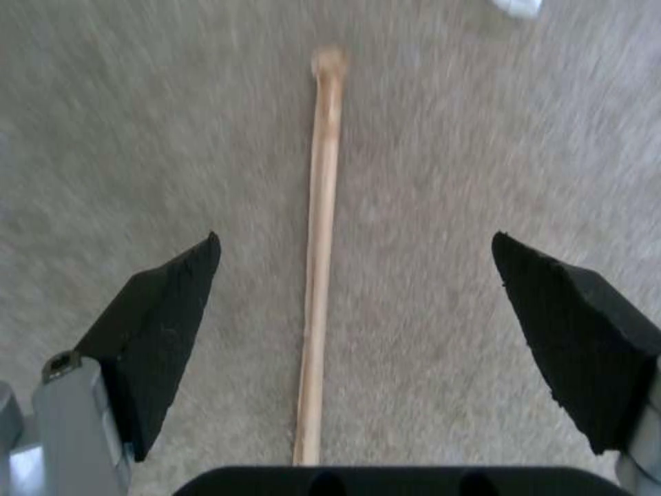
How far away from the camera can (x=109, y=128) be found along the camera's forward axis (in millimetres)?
210

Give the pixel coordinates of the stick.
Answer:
(320, 242)

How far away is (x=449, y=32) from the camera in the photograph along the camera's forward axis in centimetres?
24.5

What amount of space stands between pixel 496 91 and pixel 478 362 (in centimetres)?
15.1

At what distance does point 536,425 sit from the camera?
0.247 m

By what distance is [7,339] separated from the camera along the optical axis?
0.200 m

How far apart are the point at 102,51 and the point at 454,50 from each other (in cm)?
23.9

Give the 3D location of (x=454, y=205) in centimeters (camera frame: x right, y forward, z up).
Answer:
(9.0, 24.2, 1.9)

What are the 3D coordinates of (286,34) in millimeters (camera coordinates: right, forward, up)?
(-30, 228, 105)

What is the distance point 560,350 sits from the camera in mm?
92

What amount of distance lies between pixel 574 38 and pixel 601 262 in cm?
13.4

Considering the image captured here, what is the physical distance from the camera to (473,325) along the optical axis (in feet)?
0.793

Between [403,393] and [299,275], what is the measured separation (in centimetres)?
9.5

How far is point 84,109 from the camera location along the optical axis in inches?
8.20

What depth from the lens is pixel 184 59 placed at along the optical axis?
0.713 ft
